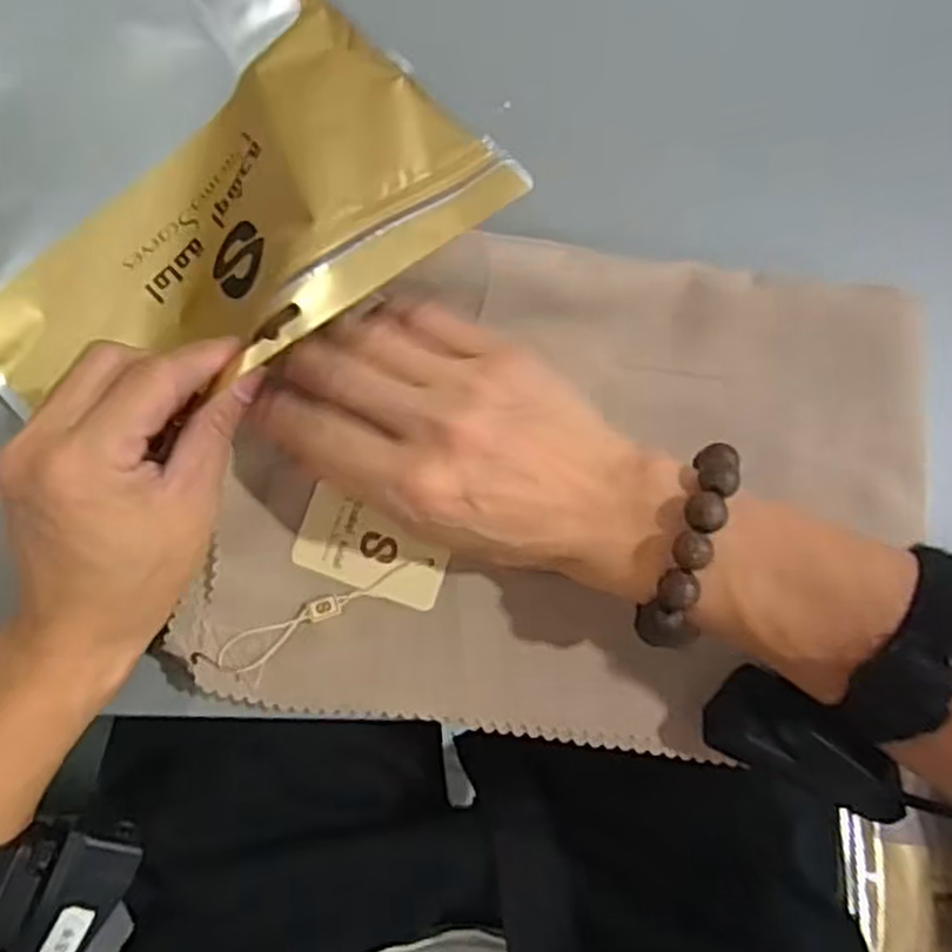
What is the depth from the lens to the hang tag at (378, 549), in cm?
35.7
